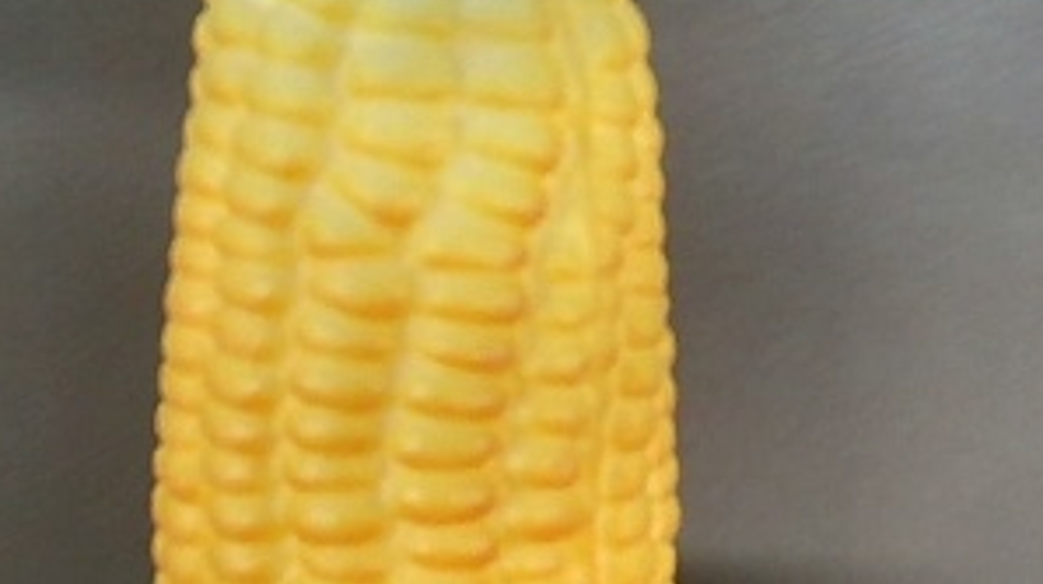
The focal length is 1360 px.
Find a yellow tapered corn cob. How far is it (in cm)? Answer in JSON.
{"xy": [418, 421], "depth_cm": 10.1}
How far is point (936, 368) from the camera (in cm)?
14.1
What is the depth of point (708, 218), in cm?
13.7
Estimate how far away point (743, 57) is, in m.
0.13
